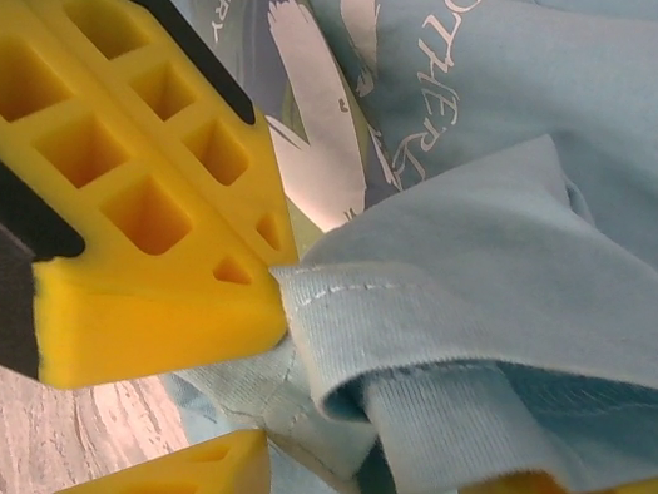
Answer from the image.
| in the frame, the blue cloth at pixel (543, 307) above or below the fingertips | above |
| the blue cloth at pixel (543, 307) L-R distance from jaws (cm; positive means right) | 3 |
